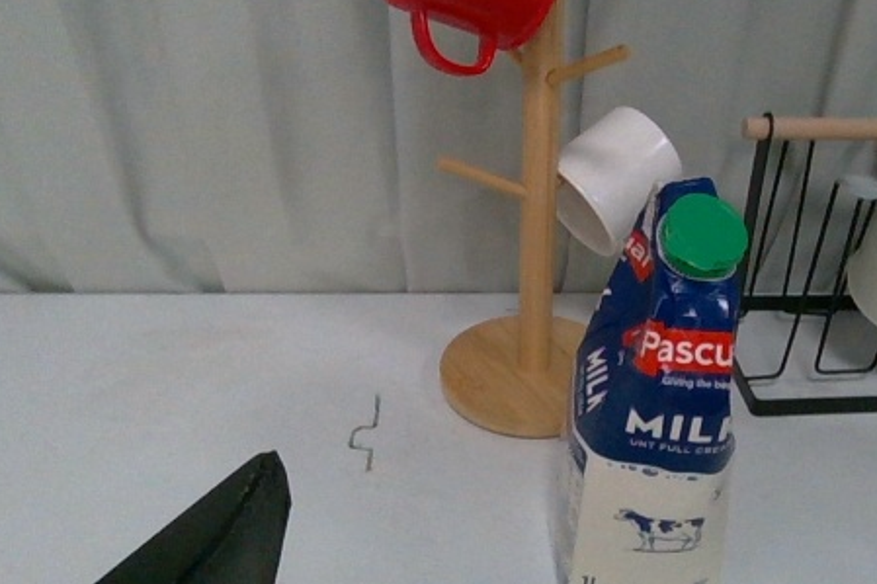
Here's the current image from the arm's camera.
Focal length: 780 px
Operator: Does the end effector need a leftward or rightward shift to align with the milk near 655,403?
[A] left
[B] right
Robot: [B]
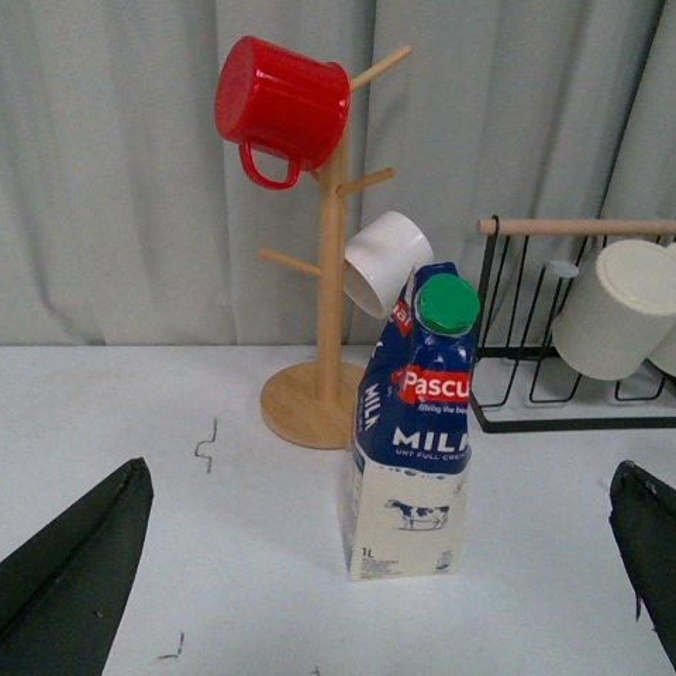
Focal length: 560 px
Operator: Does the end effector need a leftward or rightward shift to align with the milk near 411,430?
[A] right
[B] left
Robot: [A]
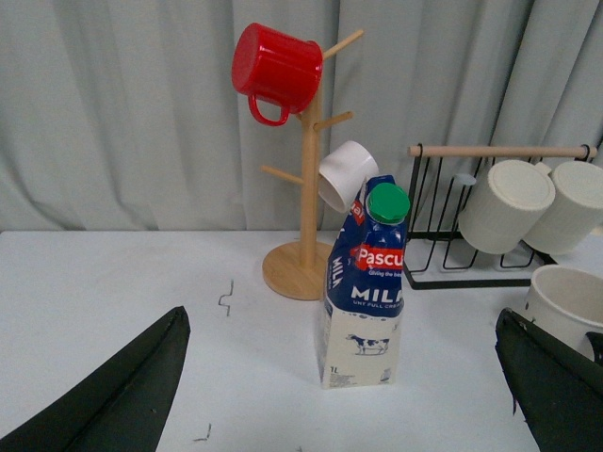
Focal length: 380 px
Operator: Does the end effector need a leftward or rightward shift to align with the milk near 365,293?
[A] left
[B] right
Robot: [B]
